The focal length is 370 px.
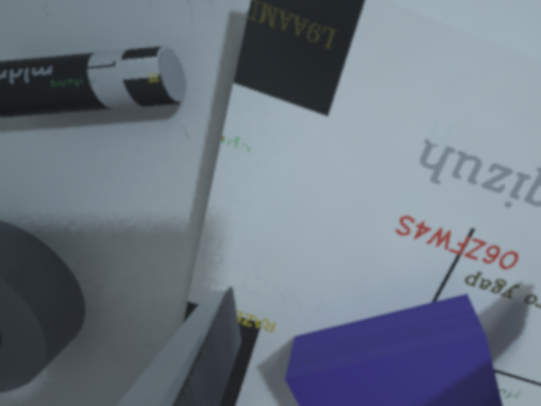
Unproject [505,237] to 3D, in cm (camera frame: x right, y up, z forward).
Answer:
(6.3, -0.9, 8.9)

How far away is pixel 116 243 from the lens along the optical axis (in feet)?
0.455

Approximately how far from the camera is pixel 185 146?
120mm

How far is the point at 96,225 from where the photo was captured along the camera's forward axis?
5.42 inches

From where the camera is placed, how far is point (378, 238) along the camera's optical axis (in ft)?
0.319

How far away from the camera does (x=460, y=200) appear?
8.8 cm

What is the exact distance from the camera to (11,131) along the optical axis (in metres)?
0.131

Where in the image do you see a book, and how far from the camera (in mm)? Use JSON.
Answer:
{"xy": [420, 210], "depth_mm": 92}

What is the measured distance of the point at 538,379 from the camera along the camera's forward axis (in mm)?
102

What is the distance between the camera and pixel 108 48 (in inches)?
4.49

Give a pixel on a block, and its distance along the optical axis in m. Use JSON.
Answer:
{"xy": [394, 372], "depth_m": 0.092}

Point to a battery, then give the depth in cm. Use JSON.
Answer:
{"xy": [80, 83], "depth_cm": 10.4}
